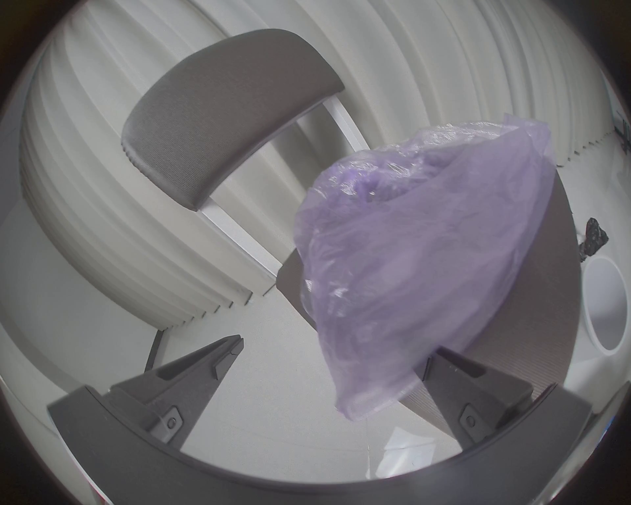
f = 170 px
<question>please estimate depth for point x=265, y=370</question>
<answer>65.8 centimeters, roughly.</answer>
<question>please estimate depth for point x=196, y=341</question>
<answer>108.0 centimeters, roughly.</answer>
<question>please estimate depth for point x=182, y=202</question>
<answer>19.6 centimeters, roughly.</answer>
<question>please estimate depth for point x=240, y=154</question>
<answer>21.7 centimeters, roughly.</answer>
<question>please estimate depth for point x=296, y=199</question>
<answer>55.2 centimeters, roughly.</answer>
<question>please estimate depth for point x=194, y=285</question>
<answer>97.1 centimeters, roughly.</answer>
